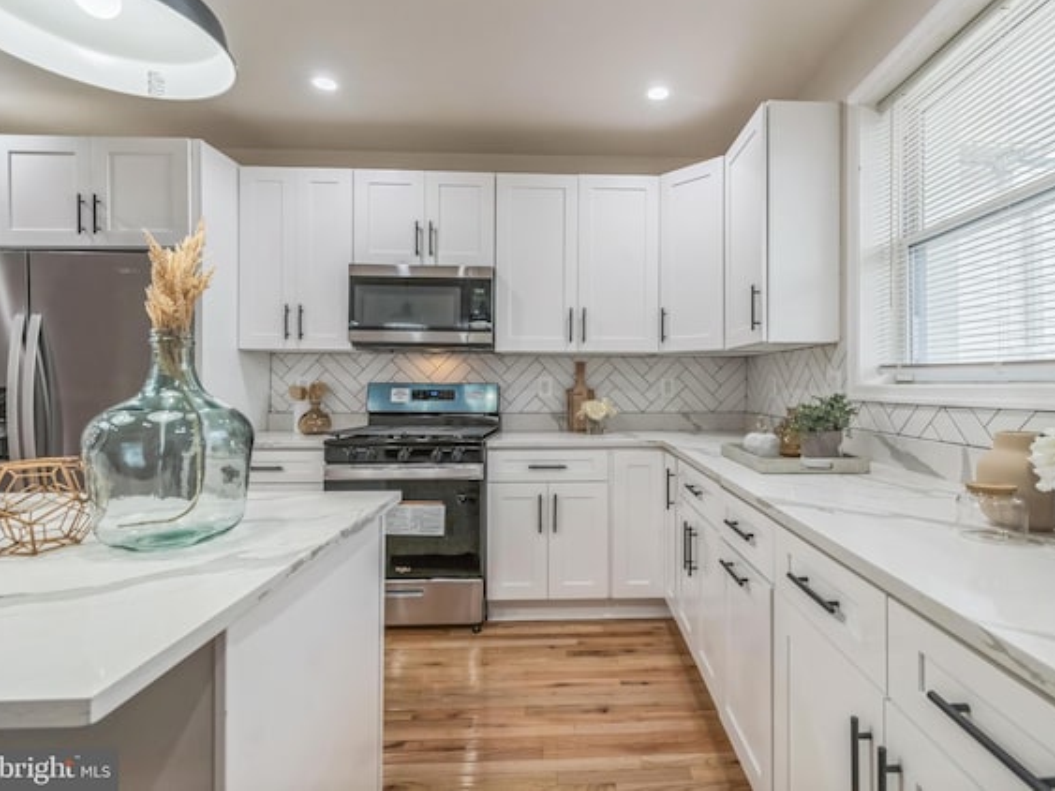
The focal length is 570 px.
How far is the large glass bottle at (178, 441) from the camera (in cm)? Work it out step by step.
Edge pixels: (164, 331), (164, 549)
Physical size ≈ 36.4 cm
Apparent size = 549 − 331 = 218 px
Distance = focal length × physical size / apparent size = 570 × 36.4 / 218 = 95.2 cm
